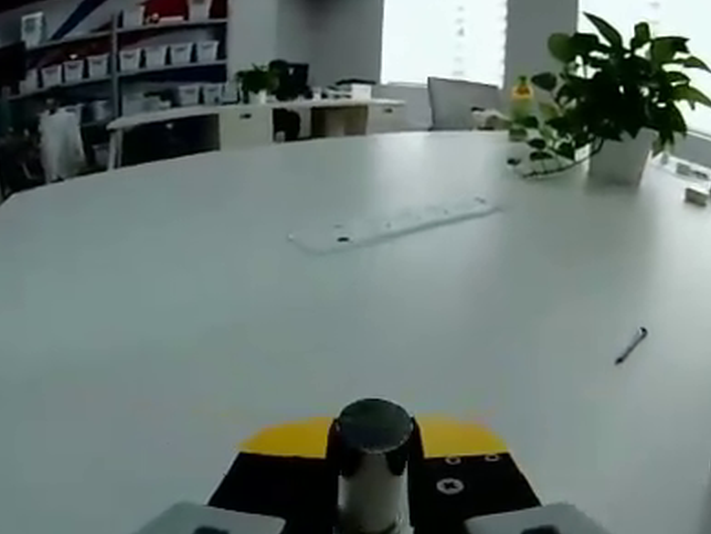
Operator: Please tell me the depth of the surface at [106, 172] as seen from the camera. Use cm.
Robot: Depth: 68 centimetres.
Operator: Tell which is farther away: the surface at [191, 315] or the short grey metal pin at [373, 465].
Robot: I'd go with the surface at [191, 315].
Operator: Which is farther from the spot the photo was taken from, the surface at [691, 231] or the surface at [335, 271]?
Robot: The more distant is the surface at [691, 231].
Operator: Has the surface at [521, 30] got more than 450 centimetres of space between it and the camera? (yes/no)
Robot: no
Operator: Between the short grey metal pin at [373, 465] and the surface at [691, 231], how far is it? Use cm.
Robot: Around 62 centimetres.
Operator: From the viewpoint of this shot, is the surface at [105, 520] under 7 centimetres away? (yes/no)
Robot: no
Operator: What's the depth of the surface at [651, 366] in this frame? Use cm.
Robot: It's roughly 19 centimetres from the lens.
